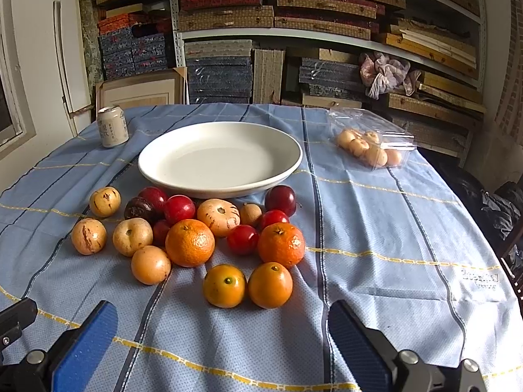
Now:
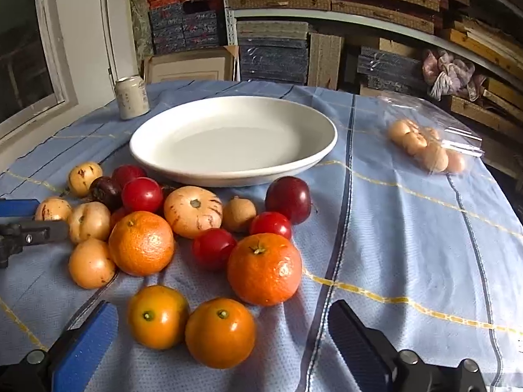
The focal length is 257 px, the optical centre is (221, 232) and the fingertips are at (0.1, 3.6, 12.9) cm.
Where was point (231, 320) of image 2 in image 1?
[280, 271]
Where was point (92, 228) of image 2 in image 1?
[141, 238]
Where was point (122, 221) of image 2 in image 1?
[175, 228]
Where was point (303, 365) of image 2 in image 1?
[320, 297]
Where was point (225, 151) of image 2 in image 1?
[217, 170]
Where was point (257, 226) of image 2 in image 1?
[267, 220]
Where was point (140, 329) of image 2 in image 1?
[222, 292]
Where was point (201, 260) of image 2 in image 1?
[237, 248]
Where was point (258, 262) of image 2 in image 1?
[282, 239]
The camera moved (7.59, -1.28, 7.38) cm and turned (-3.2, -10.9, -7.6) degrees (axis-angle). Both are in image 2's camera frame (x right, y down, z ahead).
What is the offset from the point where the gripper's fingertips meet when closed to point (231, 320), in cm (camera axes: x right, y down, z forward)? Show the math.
Same point in image 1: (280, 271)
Lens distortion: small
Corrected for the turn = (280, 271) rotated by (3.2, 10.9, 7.6) degrees = (328, 270)
Shift in x = 328 - 231 = 97 px
Pixels from centre = 328 - 221 = 107 px
Depth = (focal length * move right - pixels from centre * move ahead) / shift = (257 * 7.59 - 107 * 7.38) / 97 = (1950.63 - 789.66) / 97 = 1160.97 / 97 = 12.0 cm
Right of the camera ≈ 0.5 cm
Down from the camera ≈ 4.3 cm
From the fingertips = (right, down, depth) - fingertips = (0.5, 4.3, 12.0) - (0.1, 3.6, 12.9) = (0.4, 0.7, -0.9) cm
Would closing now pinch that exact spot? yes
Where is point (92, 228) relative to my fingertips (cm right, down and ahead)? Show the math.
Same point in image 1: (141, 238)
Lens distortion: too large to triangulate
Depth ≈ 19.3 cm
Right of the camera ≈ -10.7 cm
Down from the camera ≈ -0.3 cm
From the fingertips = (right, down, depth) - fingertips = (-10.7, -0.3, 19.3) - (0.1, 3.6, 12.9) = (-10.8, -3.9, 6.4) cm
Would closing now pinch that exact spot? no
